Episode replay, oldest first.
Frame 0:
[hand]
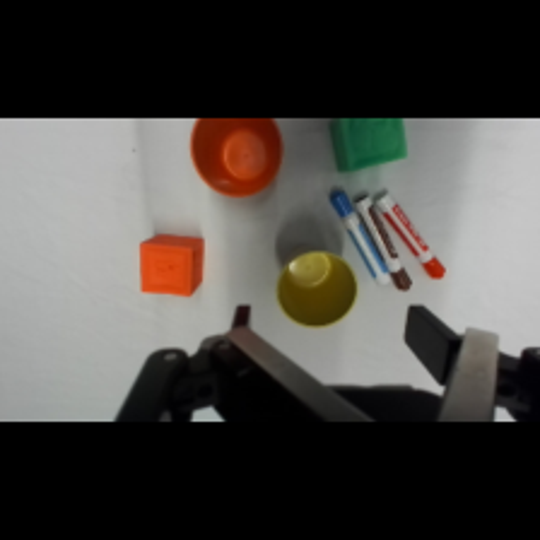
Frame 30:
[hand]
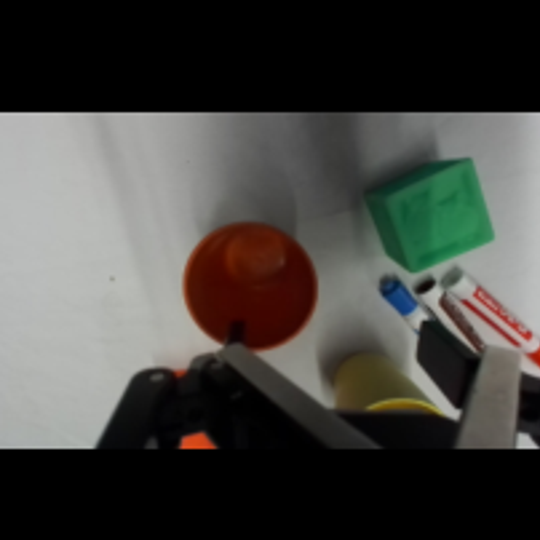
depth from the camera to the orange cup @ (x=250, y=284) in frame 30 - 272 mm
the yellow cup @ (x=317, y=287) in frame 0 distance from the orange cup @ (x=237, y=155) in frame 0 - 181 mm
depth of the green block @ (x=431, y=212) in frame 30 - 208 mm
